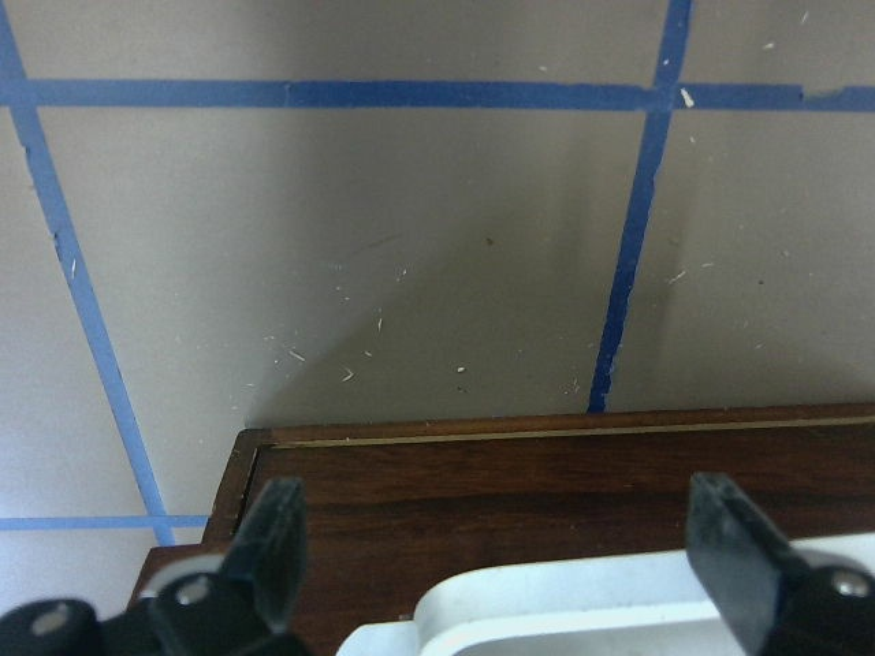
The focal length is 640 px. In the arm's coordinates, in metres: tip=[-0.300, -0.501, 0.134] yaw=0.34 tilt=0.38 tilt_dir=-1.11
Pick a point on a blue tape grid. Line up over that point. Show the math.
Blue tape grid: pixel (22, 94)
Going straight down, the gripper lands at: (463, 240)
Offset right in the picture ~ -0.161 m
Offset up in the picture ~ 0.067 m
Picture right, in the arm's axes = (cos(yaw), sin(yaw)) = (cos(0.34), sin(0.34)) = (0.943, 0.333)
Picture up, in the arm's axes = (-sin(yaw), cos(yaw)) = (-0.333, 0.943)
Move = offset right * picture right + offset up * picture up = -0.161 * (0.943, 0.333) + 0.067 * (-0.333, 0.943) = (-0.174, 0.010) m
Target = tip + move = (-0.300, -0.501) + (-0.174, 0.010) = (-0.474, -0.491) m
Length of the move = sqrt((-0.174)**2 + 0.010**2) = 0.174 m
Already lined up (within 0.02 m)? 0.174 >= 0.02, so no
